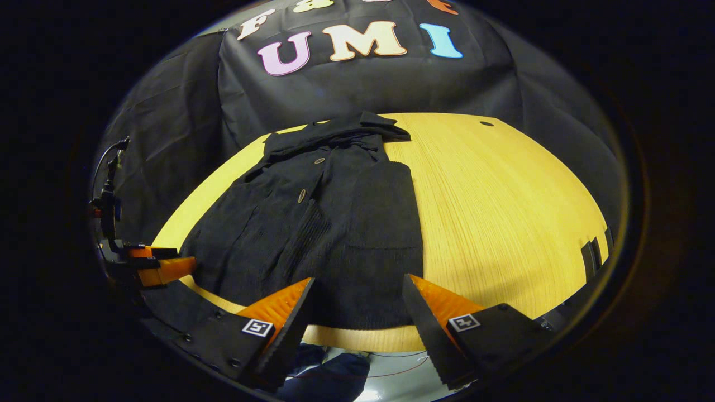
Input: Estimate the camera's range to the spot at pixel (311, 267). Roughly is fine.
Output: Looks like 17 cm.
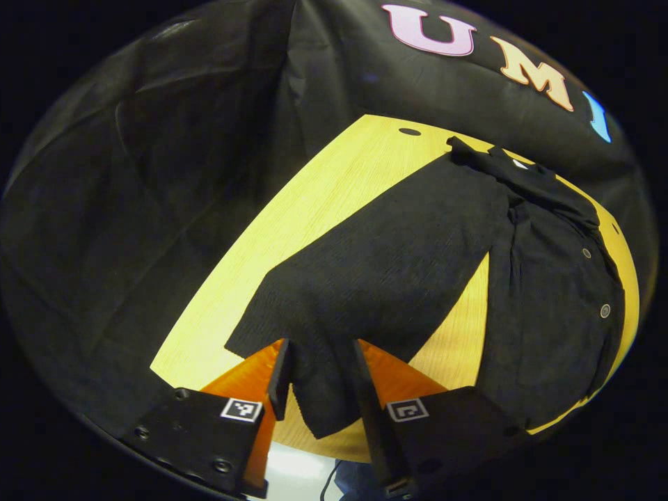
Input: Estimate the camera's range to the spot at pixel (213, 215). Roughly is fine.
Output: Looks like 44 cm.
